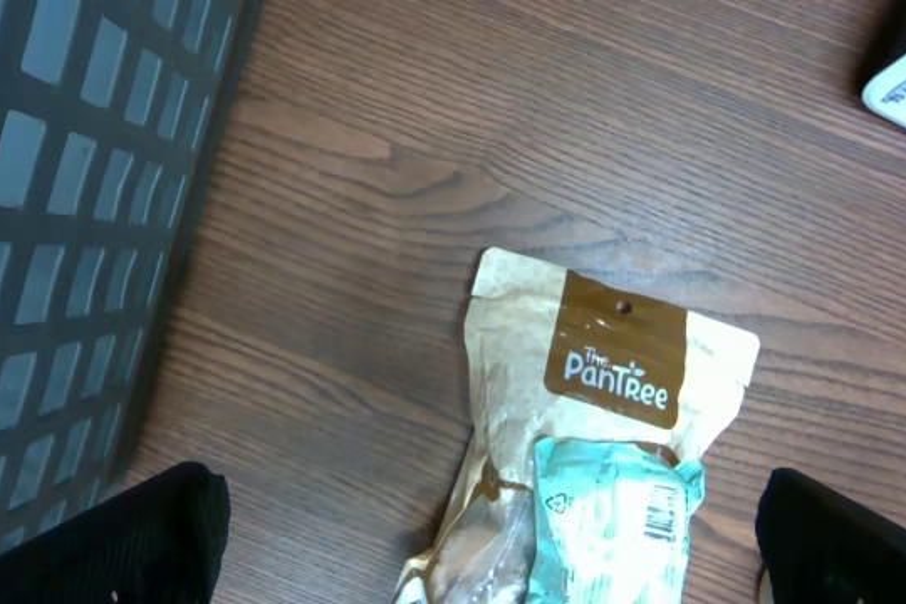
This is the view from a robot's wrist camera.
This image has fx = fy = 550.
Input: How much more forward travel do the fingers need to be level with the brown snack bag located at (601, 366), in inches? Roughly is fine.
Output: That'd be 6 in.
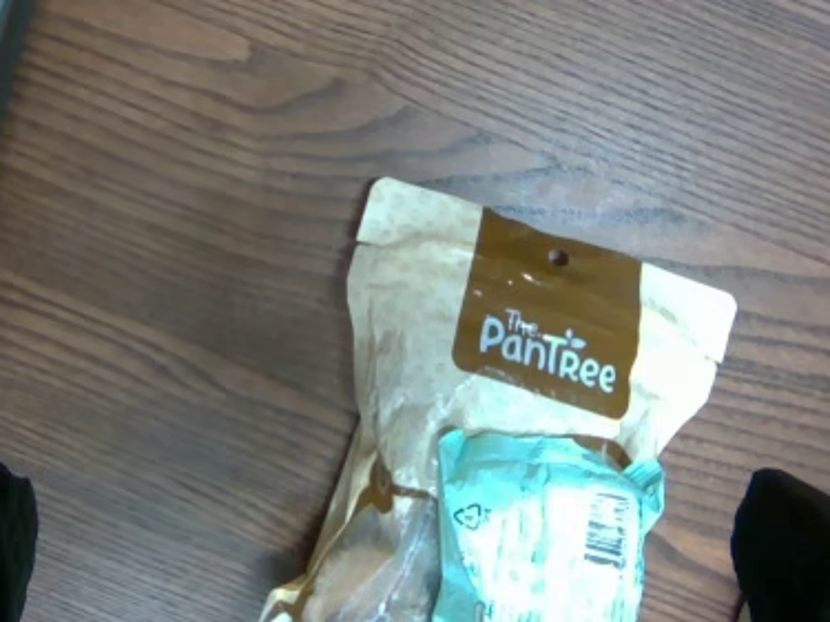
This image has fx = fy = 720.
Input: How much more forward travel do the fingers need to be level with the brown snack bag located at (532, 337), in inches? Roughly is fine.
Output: That'd be 6 in.
